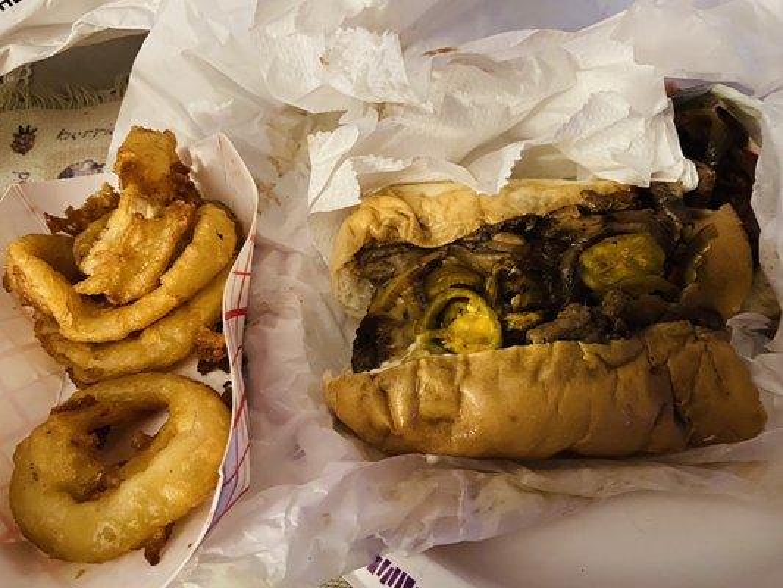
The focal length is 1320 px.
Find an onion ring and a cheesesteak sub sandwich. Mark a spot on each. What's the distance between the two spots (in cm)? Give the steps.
Onion ring: at (127, 491), depth: about 51.0 cm
Cheesesteak sub sandwich: at (541, 321), depth: about 50.8 cm
Offset in the image plane: about 17.3 cm
Depth offset = 51.0 - 50.8 = 0.2 cm
Straight-line distance = sqrt(offset in the image plane^2 + depth offset^2) = sqrt(17.3^2 + 0.2^2) = 17.3 cm
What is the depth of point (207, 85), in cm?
61.3
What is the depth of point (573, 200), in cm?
53.9
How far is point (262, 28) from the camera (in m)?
0.556
